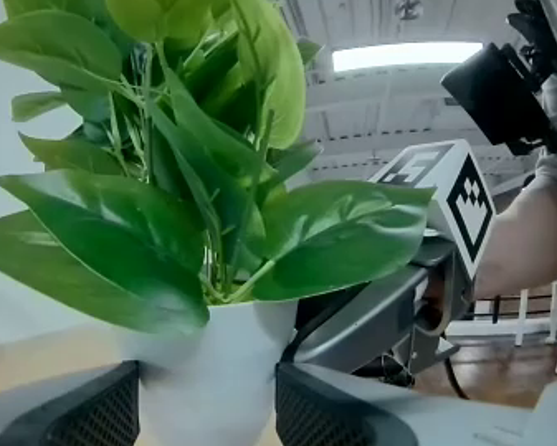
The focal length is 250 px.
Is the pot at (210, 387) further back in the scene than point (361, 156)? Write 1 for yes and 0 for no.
0
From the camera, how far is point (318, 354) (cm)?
10.2 cm
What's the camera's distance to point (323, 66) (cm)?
255.5 cm
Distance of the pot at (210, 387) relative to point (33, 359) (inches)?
25.2 in
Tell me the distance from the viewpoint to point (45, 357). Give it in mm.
364 mm
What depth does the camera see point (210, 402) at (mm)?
81 mm
